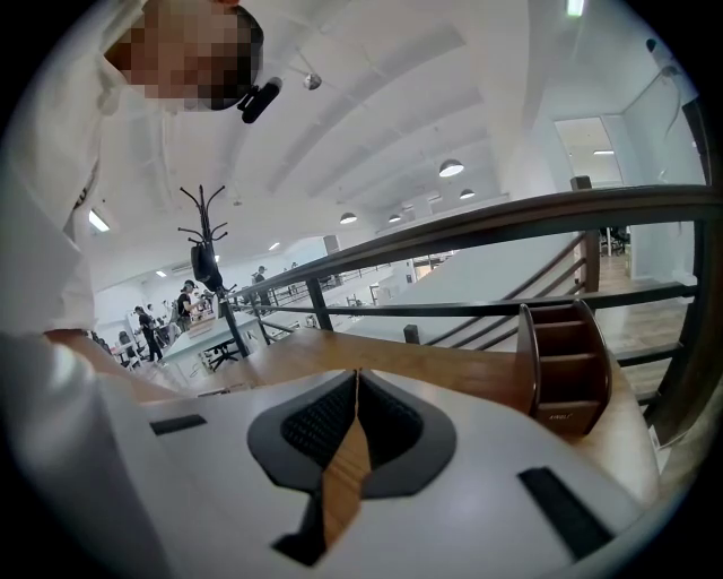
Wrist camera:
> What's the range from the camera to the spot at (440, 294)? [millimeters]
2009 mm
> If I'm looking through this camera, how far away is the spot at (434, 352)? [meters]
0.370 m
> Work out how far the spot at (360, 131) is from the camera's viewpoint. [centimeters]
294.6 cm
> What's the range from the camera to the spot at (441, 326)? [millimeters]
2094 mm
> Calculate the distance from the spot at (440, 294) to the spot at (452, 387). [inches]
75.6 in
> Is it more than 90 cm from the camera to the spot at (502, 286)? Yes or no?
yes
